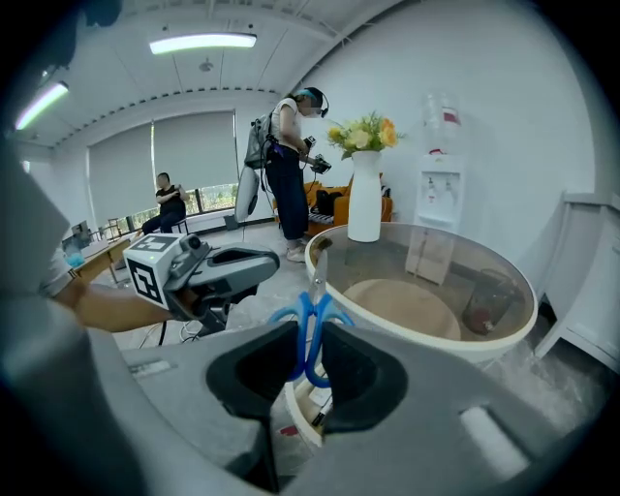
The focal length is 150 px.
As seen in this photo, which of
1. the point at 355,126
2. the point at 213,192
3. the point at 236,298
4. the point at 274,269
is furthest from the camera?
the point at 213,192

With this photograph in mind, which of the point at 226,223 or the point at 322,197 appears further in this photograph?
the point at 226,223

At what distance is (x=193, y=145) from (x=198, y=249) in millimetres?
3548

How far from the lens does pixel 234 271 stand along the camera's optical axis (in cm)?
14.5

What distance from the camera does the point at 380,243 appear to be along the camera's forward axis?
383 mm

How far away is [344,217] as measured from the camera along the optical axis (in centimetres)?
105.6

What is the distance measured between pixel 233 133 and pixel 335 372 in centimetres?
372.8

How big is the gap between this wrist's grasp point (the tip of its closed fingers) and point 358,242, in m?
0.330

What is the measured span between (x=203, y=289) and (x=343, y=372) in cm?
17.8

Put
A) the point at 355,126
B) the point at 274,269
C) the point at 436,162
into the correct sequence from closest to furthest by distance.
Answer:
1. the point at 274,269
2. the point at 355,126
3. the point at 436,162

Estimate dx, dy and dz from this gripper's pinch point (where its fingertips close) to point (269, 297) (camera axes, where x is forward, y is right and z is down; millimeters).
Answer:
(747, -254, 253)

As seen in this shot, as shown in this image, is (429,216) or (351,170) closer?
(429,216)

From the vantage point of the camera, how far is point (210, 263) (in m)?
0.163

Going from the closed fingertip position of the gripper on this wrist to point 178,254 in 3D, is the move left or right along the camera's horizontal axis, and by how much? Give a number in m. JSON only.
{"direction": "left", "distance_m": 0.177}

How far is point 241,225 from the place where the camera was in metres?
2.909

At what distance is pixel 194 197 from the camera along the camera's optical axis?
8.079 feet

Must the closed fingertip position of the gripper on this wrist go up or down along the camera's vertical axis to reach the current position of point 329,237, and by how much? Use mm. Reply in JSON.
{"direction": "up", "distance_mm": 84}

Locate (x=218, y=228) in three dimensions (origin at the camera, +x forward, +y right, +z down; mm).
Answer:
(2700, -1935, -414)

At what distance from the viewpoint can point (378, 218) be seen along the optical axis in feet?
1.229

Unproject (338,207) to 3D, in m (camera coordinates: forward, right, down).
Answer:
(1.038, 0.193, -0.296)

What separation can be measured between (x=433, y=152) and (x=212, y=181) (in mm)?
3466

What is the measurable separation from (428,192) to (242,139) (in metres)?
3.378

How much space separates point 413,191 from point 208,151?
3.510 m

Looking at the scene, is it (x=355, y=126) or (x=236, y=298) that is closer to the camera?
(x=236, y=298)

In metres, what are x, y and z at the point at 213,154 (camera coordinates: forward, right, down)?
(2.332, -2.002, -1.904)

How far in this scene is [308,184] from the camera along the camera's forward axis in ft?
7.562

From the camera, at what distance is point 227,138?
7.635ft
